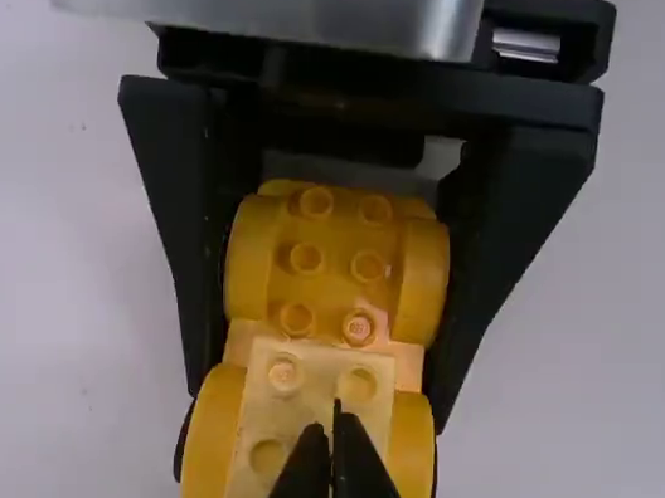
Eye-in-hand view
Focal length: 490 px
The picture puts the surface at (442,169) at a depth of 0.17m.
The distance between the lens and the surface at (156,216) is 0.11m.
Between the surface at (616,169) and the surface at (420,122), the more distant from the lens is the surface at (616,169).
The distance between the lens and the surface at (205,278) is 0.11m.
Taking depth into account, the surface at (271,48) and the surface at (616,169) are 0.13m apart.
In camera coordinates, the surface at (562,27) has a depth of 0.10m.
